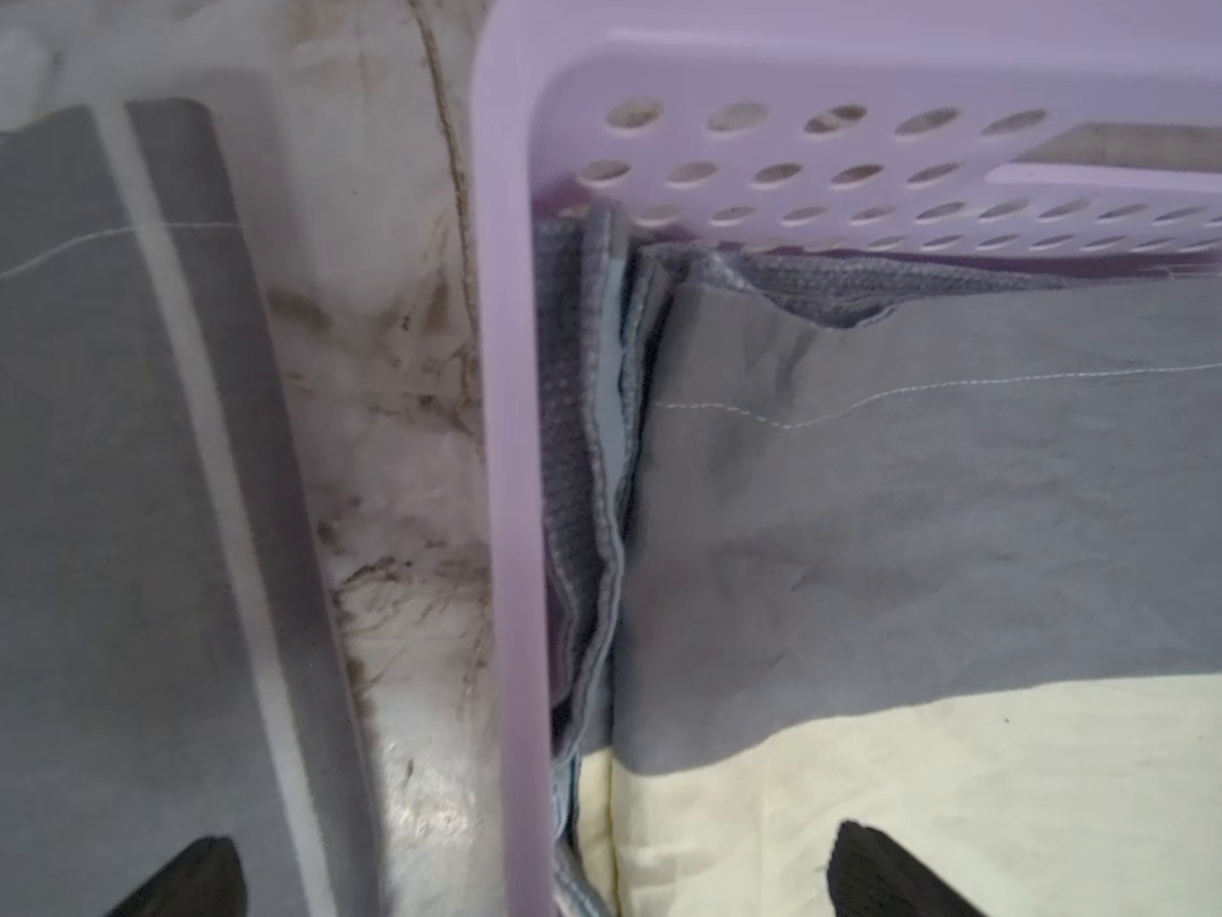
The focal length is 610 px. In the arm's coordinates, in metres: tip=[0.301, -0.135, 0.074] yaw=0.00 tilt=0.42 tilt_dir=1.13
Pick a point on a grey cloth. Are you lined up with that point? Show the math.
Grey cloth: at (963, 497)
Spot straight below the gripper: (494, 691)
Gap right in the picture ≈ 0.102 m
Gap up in the picture ≈ 0.048 m
Picture right, in the arm's axes = (cos(yaw), sin(yaw)) = (cos(0.00), sin(0.00)) = (1.000, 0.000)
Picture up, in the arm's axes = (-sin(yaw), cos(yaw)) = (0.000, 1.000)
Move = gap right × picture right + gap up × picture up = 0.102 × (1.000, 0.000) + 0.048 × (0.000, 1.000) = (0.102, 0.048) m
Goal = tip + move = (0.301, -0.135) + (0.102, 0.048) = (0.403, -0.087) m
Distance to move = √(0.102² + 0.048²) = 0.113 m
Lined up (within 0.02 m)? 0.113 ≥ 0.02, so no
